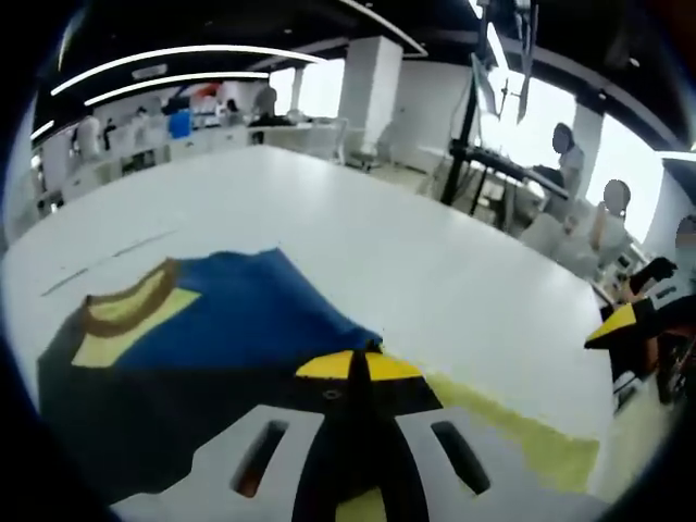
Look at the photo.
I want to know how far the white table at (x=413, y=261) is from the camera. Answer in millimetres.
261 millimeters.
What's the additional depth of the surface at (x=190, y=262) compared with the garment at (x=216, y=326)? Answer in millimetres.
49 millimeters.
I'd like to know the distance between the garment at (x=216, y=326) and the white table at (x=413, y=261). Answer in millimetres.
212 millimeters.
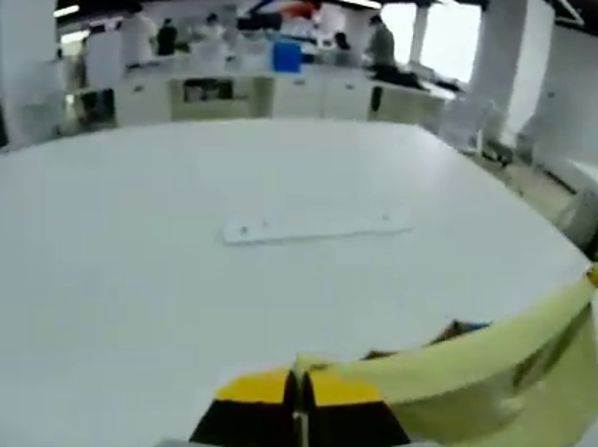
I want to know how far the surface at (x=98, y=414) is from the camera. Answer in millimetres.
183 millimeters.
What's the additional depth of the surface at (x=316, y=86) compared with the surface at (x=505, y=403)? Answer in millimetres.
1947 millimeters.
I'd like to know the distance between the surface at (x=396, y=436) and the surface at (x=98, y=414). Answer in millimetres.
260 millimeters.
